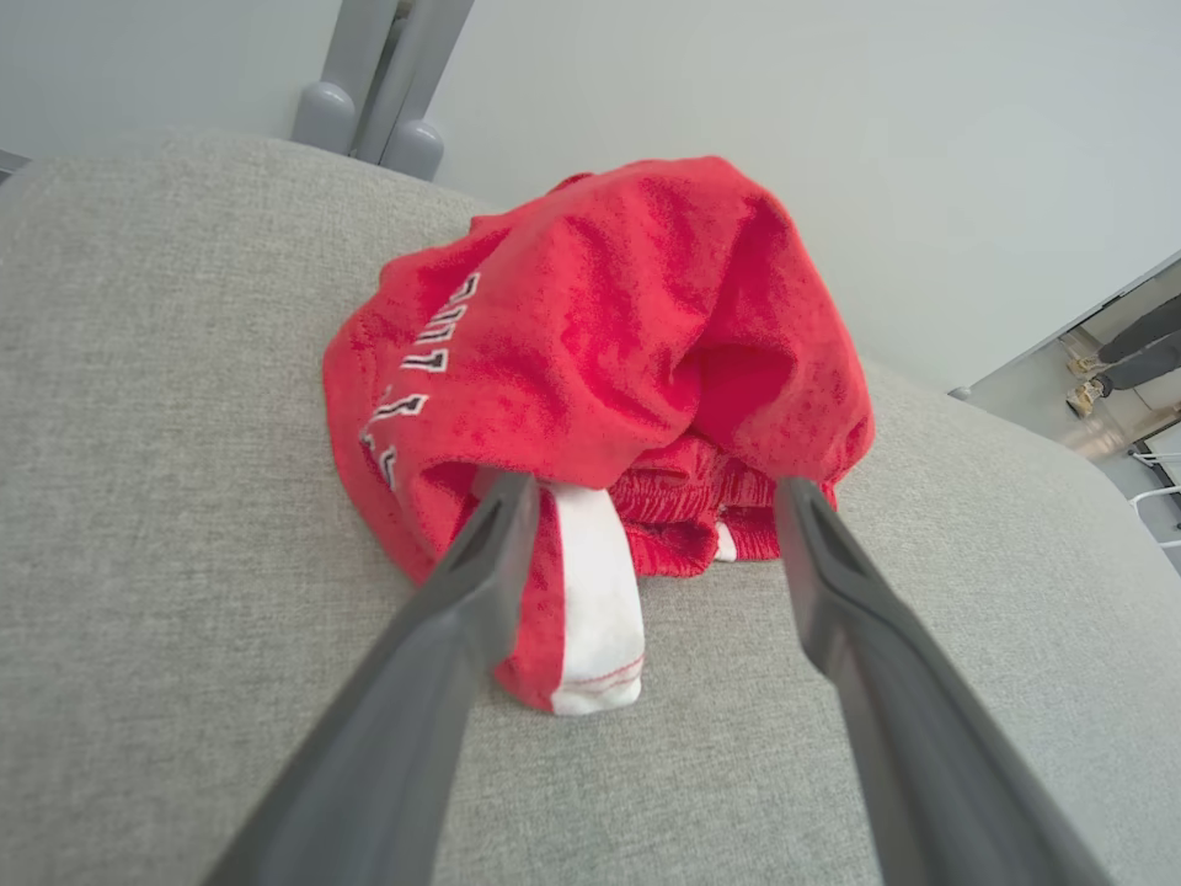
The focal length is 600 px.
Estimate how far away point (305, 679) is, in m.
0.14
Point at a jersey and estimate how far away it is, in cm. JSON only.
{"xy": [596, 346], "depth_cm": 13.2}
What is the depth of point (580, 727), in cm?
15.8
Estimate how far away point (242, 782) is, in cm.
12.0
